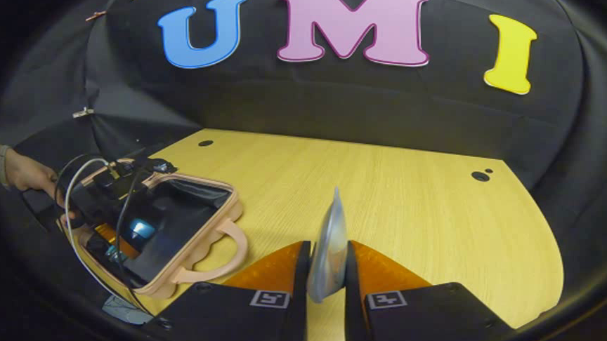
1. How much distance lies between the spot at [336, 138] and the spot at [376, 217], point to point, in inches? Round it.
14 inches.
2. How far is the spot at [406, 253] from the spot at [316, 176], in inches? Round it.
11 inches.
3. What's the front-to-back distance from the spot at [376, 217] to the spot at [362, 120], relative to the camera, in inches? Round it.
9 inches.
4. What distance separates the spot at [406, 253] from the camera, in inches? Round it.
11 inches.
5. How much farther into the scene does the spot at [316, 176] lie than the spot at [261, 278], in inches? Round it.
15 inches.
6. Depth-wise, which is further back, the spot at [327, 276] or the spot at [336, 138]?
The spot at [336, 138].
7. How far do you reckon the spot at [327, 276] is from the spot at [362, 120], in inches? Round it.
22 inches.
